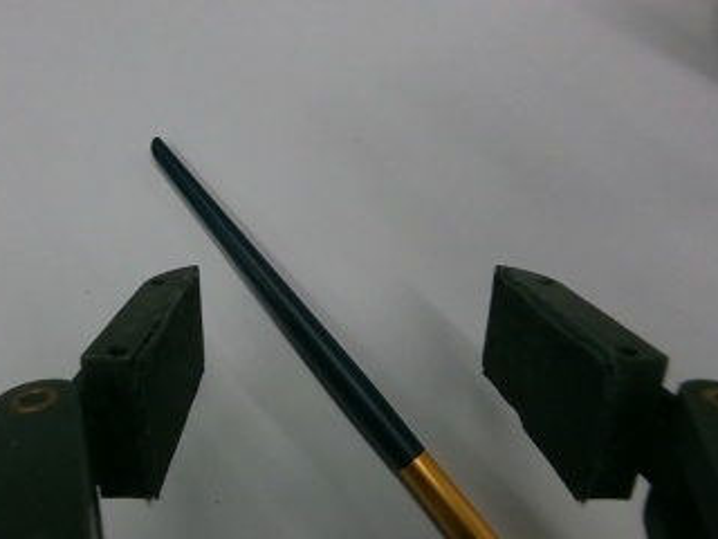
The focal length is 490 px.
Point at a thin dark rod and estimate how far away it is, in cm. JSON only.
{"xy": [346, 385], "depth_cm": 11.2}
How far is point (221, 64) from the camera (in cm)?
15.5
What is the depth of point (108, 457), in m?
0.066
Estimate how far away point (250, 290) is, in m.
0.124
